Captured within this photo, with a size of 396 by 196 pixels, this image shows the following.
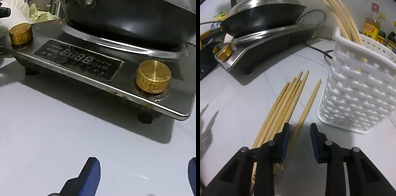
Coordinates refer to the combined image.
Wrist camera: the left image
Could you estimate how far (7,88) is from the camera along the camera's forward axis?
0.976 feet

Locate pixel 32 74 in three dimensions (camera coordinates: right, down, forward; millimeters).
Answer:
(-126, -45, 344)

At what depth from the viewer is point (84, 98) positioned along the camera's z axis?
30.8 cm

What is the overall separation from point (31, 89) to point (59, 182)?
0.596ft

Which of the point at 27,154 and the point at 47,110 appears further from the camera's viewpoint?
the point at 47,110

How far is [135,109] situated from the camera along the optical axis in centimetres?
30.1

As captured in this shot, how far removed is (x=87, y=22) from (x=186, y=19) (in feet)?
0.513

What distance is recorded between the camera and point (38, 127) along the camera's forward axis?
235 mm

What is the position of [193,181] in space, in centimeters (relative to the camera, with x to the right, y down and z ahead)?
(5.4, 5.0, 9.3)

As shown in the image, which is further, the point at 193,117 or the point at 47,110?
the point at 193,117

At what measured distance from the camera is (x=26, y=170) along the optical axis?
6.96 inches

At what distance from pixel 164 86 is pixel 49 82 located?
0.688ft

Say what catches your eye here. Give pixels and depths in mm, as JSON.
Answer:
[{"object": "induction cooker", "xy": [114, 75], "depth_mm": 235}, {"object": "lidded wok", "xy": [133, 16], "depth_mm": 249}]

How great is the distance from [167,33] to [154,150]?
18.3 cm

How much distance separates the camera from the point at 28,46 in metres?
0.278

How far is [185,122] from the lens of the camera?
0.293 meters

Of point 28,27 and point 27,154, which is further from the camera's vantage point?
point 28,27

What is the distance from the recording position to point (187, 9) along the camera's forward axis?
11.19 inches
